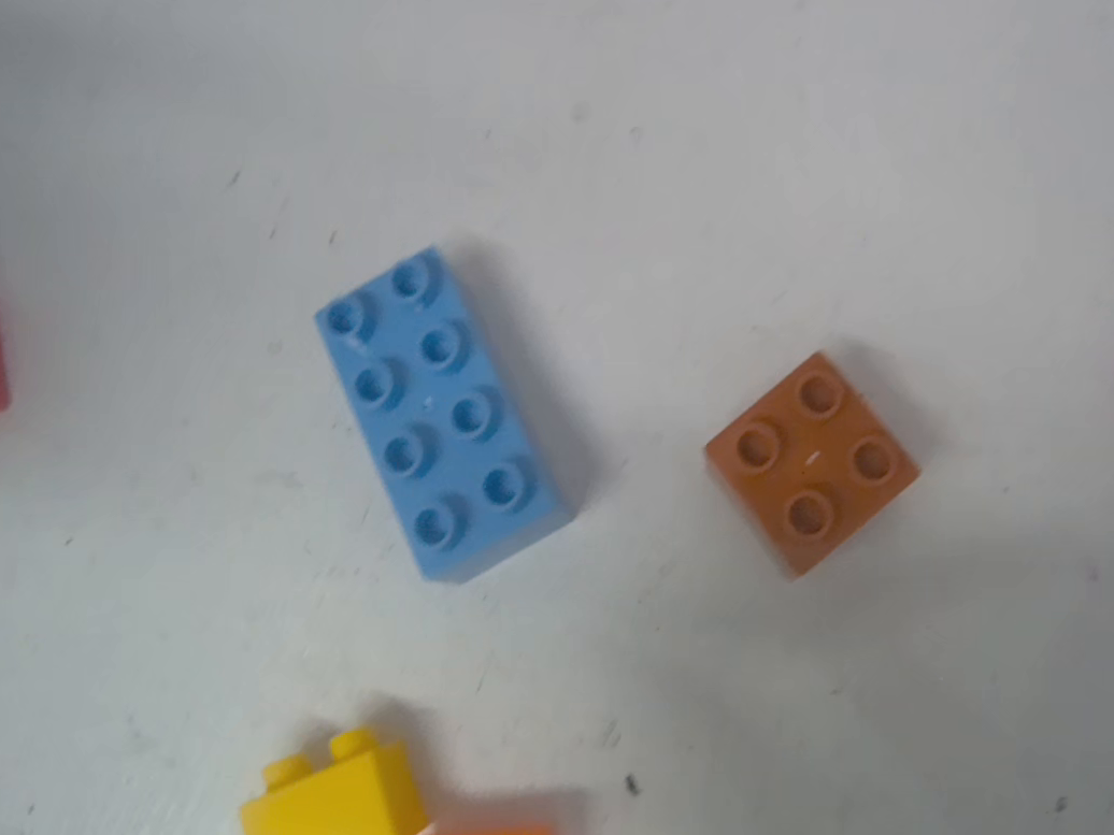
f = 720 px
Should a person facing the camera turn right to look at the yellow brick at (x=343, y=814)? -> Yes
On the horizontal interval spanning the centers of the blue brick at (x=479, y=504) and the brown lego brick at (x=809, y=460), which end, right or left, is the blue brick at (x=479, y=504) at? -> Left
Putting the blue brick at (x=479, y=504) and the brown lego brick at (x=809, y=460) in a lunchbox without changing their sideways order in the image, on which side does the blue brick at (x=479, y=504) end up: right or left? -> Left
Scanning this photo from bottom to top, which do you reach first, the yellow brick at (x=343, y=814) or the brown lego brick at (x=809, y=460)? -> The yellow brick
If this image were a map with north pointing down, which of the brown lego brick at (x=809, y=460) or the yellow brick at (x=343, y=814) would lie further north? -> The yellow brick
